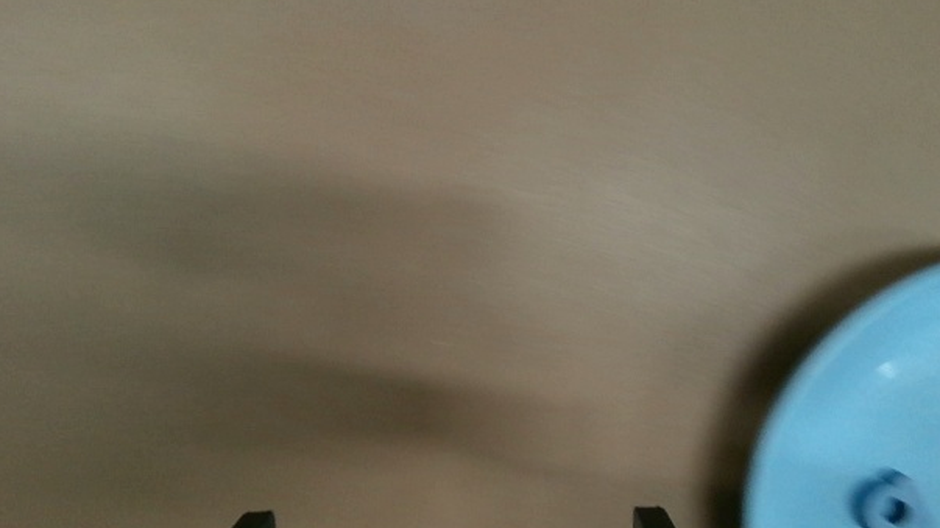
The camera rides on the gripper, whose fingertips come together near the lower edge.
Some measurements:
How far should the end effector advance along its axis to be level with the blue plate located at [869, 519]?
7.2 cm
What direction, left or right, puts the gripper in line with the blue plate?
Right
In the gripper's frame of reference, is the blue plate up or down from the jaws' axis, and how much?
3.9 cm down
